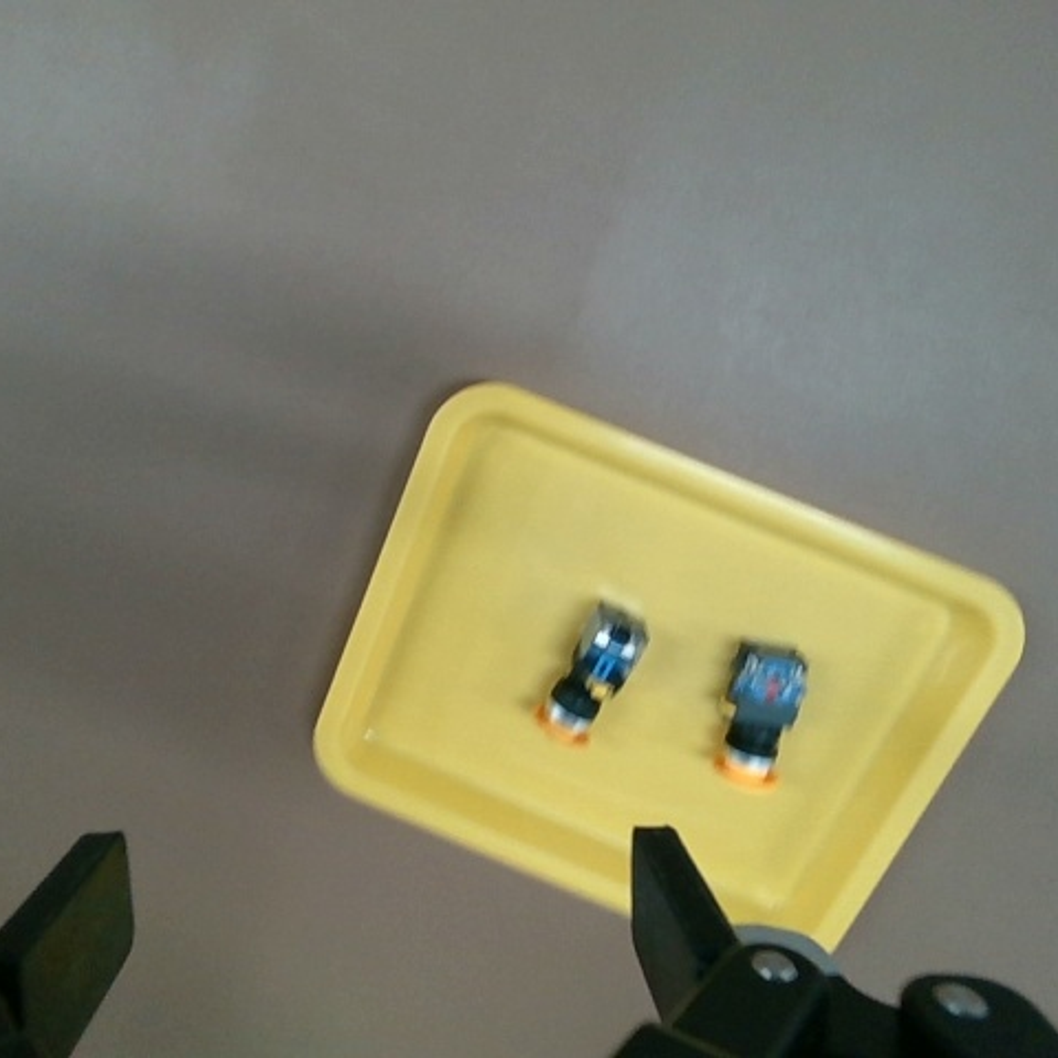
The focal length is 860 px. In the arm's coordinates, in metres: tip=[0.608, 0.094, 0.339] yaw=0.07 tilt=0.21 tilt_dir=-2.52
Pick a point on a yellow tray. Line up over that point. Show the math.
Yellow tray: pixel (543, 512)
Where the gripper would land: (518, 504)
Error right in the image ≈ 0.015 m
Error up in the image ≈ -0.005 m
Image right, in the arm's axes = (cos(yaw), sin(yaw)) = (cos(0.07), sin(0.07)) = (0.998, 0.070)
Image up, in the arm's axes = (-sin(yaw), cos(yaw)) = (-0.070, 0.998)
Move = error right × image right + error up × image up = 0.015 × (0.998, 0.070) + (-0.005) × (-0.070, 0.998) = (0.015, -0.004) m
Goal = tip + move = (0.608, 0.094) + (0.015, -0.004) = (0.623, 0.090) m
Distance to move = √(0.015² + (-0.004)²) = 0.016 m
Lined up to begin with (within 0.02 m)? 0.016 < 0.02, so yes
